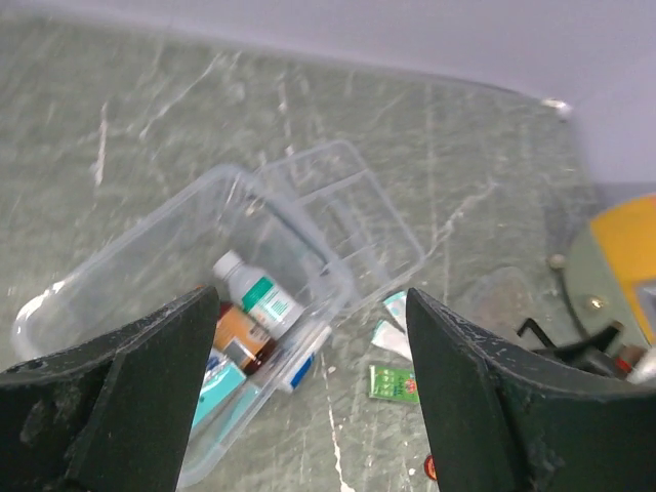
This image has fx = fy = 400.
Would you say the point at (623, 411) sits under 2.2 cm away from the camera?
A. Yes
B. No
B
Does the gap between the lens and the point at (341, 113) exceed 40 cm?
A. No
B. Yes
B
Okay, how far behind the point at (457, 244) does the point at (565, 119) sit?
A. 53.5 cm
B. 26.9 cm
B
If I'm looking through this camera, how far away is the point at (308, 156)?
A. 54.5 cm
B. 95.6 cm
A
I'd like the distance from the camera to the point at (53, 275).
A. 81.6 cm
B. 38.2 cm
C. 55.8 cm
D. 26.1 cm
B
